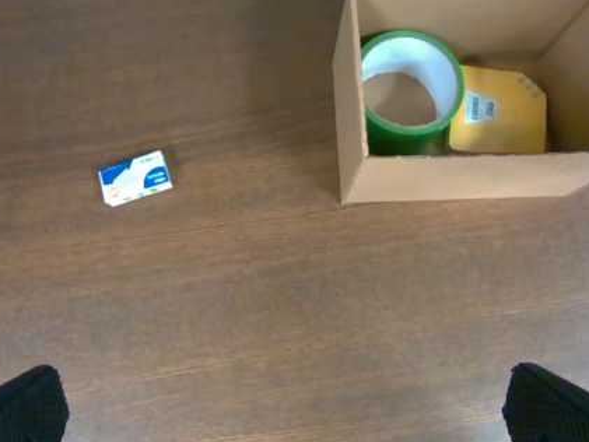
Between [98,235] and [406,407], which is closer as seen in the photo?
[406,407]

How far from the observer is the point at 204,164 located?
386 mm

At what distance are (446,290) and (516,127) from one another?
0.492 ft

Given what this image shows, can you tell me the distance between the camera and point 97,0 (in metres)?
0.422

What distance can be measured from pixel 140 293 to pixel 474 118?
0.310 meters

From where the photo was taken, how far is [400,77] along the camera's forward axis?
1.329 feet

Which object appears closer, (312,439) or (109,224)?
(312,439)

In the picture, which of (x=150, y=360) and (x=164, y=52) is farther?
(x=164, y=52)

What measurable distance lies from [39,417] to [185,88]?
35.6 centimetres

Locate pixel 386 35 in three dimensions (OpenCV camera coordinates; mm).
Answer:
(73, -146, 359)

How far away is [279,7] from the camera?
1.392ft

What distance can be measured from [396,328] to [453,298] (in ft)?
0.173

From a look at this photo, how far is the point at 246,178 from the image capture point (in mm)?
383

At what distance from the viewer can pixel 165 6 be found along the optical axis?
42.2 cm

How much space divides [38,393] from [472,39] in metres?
0.405

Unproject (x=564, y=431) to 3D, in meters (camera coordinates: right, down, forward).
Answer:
(0.046, 0.036, 0.077)

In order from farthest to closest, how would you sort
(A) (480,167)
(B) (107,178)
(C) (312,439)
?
(B) (107,178) → (C) (312,439) → (A) (480,167)

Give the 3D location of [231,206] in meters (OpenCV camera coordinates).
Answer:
(-0.052, -0.012, 0.377)

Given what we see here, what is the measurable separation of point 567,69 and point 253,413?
37.2 cm

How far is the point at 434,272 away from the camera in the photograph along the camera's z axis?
368 mm

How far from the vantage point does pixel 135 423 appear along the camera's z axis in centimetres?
33.6

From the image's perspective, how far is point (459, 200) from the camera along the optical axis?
15.06 inches

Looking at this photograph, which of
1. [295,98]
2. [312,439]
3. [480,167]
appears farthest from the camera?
[295,98]
